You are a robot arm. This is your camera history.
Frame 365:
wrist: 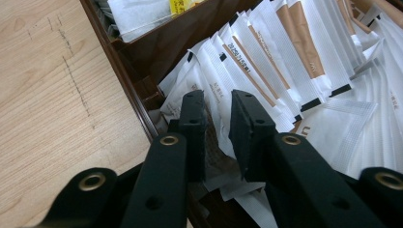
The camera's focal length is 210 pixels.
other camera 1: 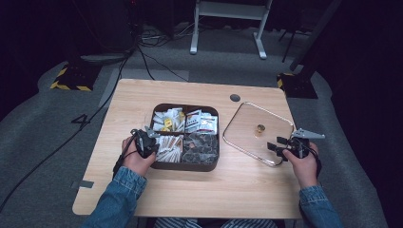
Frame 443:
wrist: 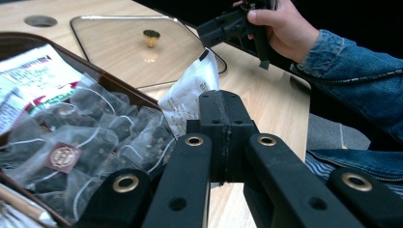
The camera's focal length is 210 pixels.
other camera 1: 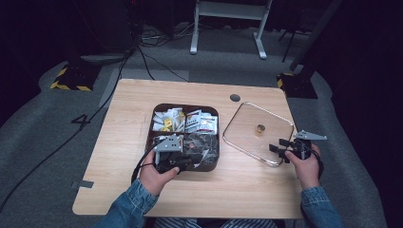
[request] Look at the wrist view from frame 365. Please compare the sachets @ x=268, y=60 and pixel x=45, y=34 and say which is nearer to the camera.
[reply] the sachets @ x=268, y=60
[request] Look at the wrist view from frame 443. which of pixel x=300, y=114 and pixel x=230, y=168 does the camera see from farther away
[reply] pixel x=300, y=114
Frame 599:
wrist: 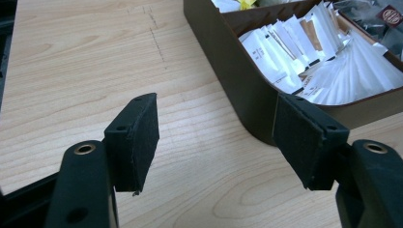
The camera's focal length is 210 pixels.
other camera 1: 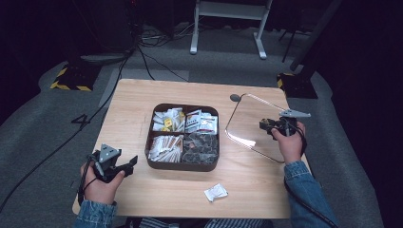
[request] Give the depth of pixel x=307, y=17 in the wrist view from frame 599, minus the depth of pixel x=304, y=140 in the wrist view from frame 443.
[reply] -5.1 in
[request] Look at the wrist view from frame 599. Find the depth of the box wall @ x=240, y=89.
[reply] about 6.7 in
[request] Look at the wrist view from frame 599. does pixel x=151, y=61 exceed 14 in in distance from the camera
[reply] nope
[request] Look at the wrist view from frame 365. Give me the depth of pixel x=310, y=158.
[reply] about 2.5 in
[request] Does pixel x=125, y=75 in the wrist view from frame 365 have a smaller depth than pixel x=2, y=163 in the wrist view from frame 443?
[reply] yep
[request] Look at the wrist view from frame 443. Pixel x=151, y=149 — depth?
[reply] about 7.6 in
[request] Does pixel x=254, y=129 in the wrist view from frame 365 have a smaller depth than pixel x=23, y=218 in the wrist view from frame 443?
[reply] yep
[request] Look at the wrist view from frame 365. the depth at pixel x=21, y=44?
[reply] about 7.3 in
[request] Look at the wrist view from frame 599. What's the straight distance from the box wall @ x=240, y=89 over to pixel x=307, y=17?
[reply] about 4.4 in
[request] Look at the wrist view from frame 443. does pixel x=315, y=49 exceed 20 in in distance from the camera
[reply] nope
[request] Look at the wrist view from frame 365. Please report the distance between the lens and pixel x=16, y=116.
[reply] about 6.4 in
